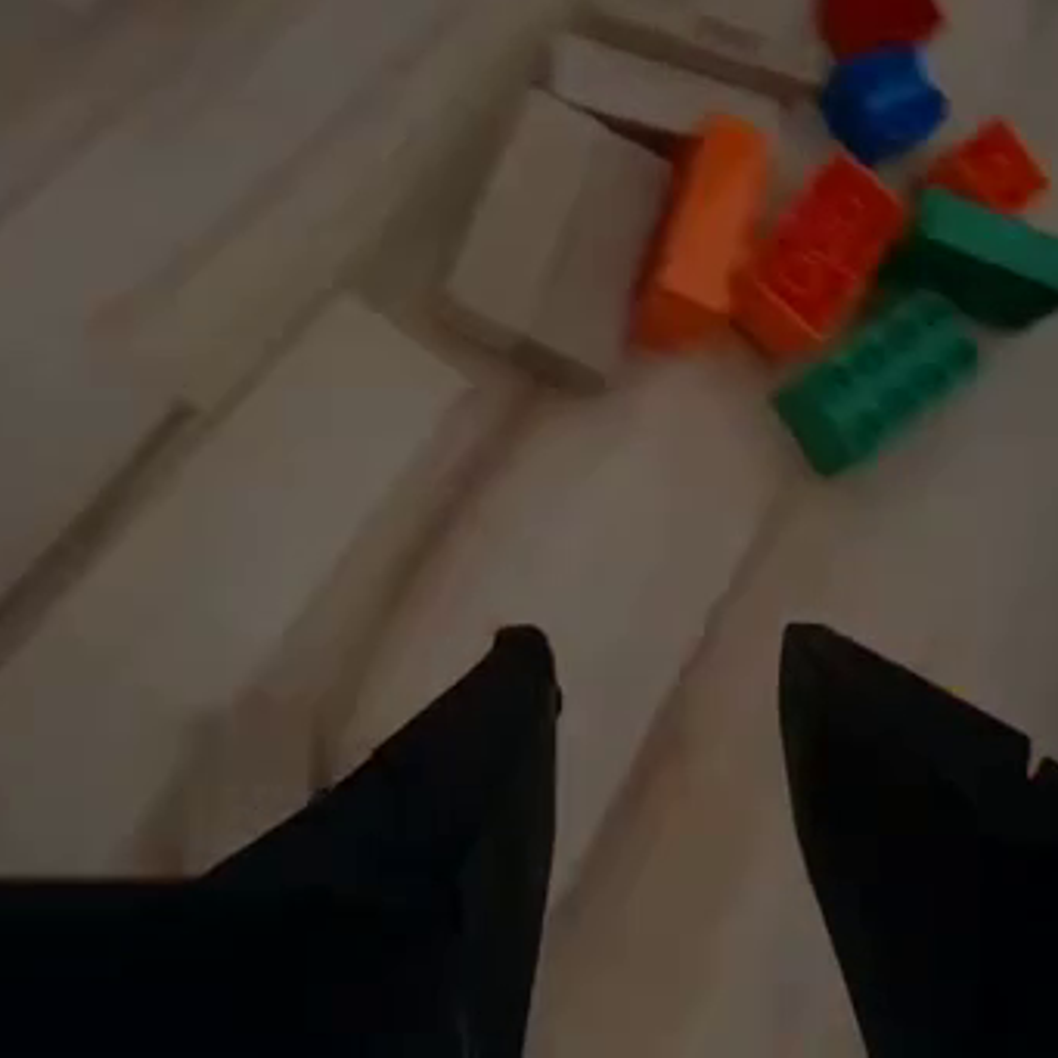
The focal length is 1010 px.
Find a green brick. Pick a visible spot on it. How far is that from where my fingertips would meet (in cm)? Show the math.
Where the fingertips would meet: at (680, 686), depth ≈ 11.0 cm
Green brick: at (879, 380), depth ≈ 30.5 cm
Ahead = object depth - fingertip depth = 30.5 - 11.0 = 19.5 cm
Right of the fingertips ≈ 7.9 cm
Down from the fingertips ≈ -5.9 cm
Straight-line distance = sqrt(ahead^2 + right^2 + down^2) = sqrt(19.5^2 + 7.9^2 + (-5.9)^2) = 21.9 cm
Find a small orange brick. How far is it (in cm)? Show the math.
Location: (721, 172)
Opposite edges: (675, 345), (735, 120)
Size in the image = sqrt((735 - 675)^2 + (345 - 120)^2) = 233 px
Physical size ≈ 6.9 cm
Distance = focal length * physical size / size in the image = 1010 * 6.9 / 233 = 29.9 cm
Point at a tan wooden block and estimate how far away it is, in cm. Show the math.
Location: (575, 190)
Opposite edges: (480, 209), (638, 272)
Size in the image = sqrt((638 - 480)^2 + (272 - 209)^2) = 170 px
Physical size ≈ 4.8 cm
Distance = focal length * physical size / size in the image = 1010 * 4.8 / 170 = 28.5 cm
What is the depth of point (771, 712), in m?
0.28
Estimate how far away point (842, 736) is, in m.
0.09
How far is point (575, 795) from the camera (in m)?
0.26
